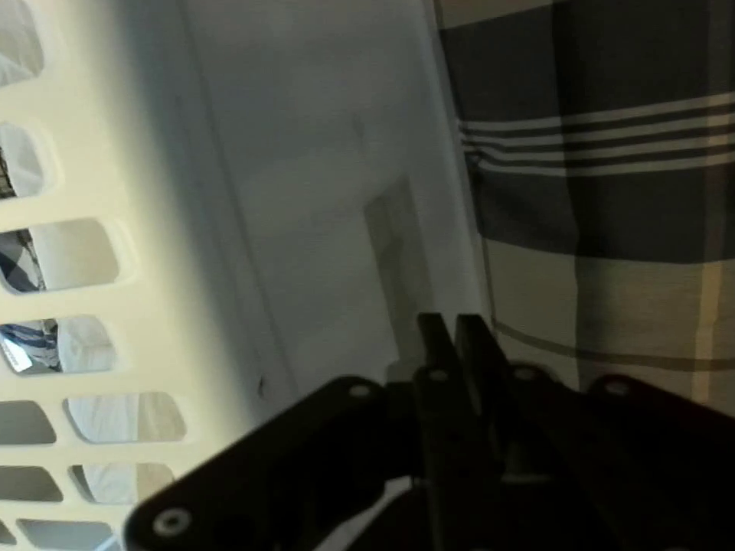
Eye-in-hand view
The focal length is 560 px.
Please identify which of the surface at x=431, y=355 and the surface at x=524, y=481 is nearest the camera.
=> surface at x=524, y=481
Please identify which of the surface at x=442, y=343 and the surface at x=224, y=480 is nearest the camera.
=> surface at x=224, y=480
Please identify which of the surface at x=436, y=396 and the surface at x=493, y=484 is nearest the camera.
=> surface at x=493, y=484
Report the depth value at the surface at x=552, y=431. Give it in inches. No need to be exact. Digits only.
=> 4
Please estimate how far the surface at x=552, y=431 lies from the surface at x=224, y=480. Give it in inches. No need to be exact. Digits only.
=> 2
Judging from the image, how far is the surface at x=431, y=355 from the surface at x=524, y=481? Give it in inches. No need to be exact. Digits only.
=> 2
